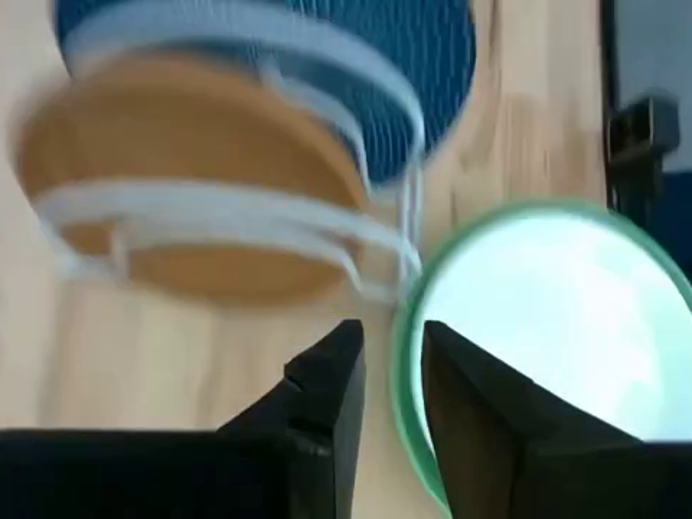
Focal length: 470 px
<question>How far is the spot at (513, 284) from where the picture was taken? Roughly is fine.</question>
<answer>36 centimetres.</answer>
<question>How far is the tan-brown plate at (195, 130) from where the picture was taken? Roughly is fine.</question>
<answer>20 centimetres.</answer>
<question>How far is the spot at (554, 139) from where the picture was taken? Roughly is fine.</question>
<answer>42 centimetres.</answer>
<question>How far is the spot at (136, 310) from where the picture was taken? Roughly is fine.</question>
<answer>32 centimetres.</answer>
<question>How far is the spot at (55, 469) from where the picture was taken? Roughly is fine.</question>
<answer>3 centimetres.</answer>
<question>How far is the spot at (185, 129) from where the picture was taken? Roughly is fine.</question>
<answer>20 centimetres.</answer>
